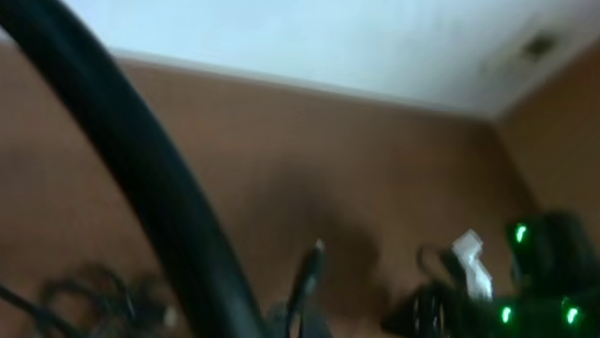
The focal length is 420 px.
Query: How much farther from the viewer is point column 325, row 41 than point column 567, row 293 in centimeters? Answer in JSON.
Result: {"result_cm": 24.2}
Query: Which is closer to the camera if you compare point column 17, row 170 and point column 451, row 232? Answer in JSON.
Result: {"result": "point column 17, row 170"}
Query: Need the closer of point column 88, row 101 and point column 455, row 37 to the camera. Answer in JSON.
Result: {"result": "point column 88, row 101"}
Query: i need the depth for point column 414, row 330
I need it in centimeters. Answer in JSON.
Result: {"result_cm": 45.9}
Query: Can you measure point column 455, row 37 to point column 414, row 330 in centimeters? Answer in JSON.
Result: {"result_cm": 49.3}
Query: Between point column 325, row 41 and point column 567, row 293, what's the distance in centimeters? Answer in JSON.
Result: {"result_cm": 44.8}
